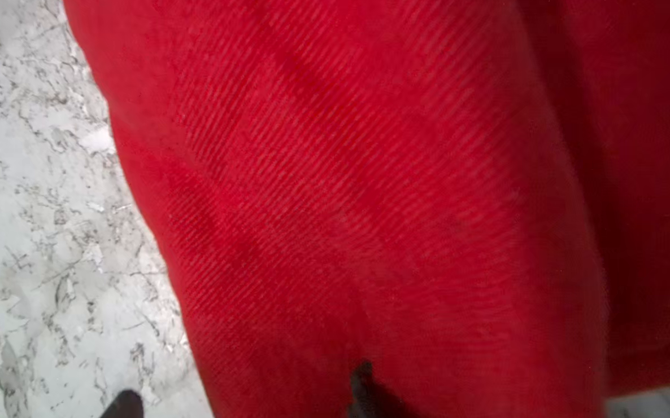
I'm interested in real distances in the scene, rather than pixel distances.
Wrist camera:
how far is it the spot at column 48, row 246 to the spot at column 191, row 31
A rough figure will do. Tell me briefly.

The distance is about 101 millimetres.

Check whether the distance from the camera to the spot at column 17, row 45 exceeds 200 millimetres. (yes/no)

No

I want to know how far the spot at column 191, row 31 is from the camera. A rough figure will do. Tell me briefly.

Its depth is about 76 millimetres.

